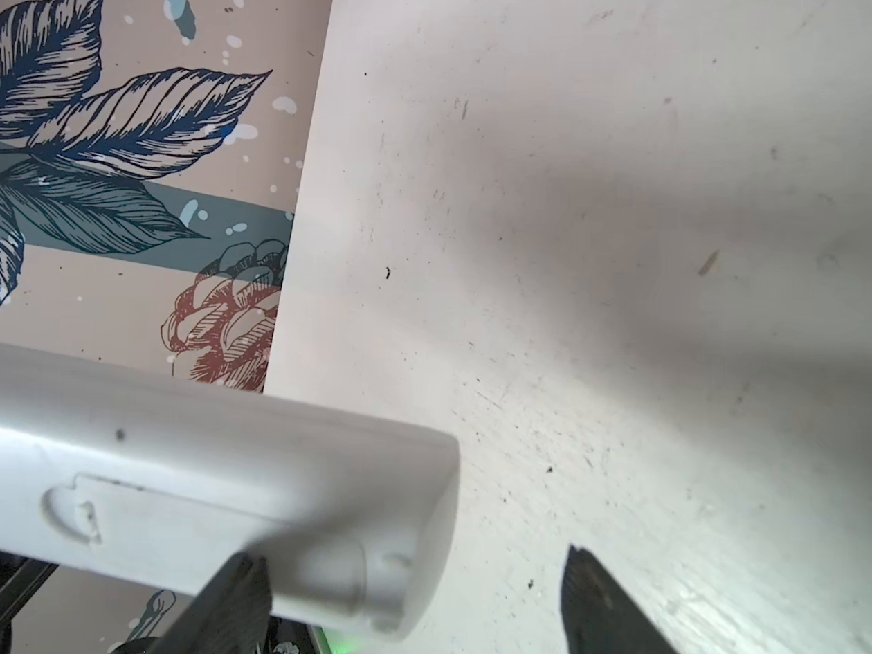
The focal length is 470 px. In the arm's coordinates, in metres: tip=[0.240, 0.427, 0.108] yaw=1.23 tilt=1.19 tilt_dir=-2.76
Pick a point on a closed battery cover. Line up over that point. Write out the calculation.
Closed battery cover: at (211, 527)
Spot straight below the gripper: (407, 572)
Error right in the picture ≈ -0.013 m
Error up in the picture ≈ 0.009 m
Picture right, in the arm's axes = (cos(yaw), sin(yaw)) = (cos(1.23), sin(1.23)) = (0.334, 0.942)
Picture up, in the arm's axes = (-sin(yaw), cos(yaw)) = (-0.942, 0.334)
Move = error right × picture right + error up × picture up = -0.013 × (0.334, 0.942) + 0.009 × (-0.942, 0.334) = (-0.013, -0.009) m
Target = tip + move = (0.240, 0.427) + (-0.013, -0.009) = (0.227, 0.418) m
Distance to move = √((-0.013)² + (-0.009)²) = 0.016 m
Lined up already (within 0.02 m)? 0.016 < 0.02, so yes
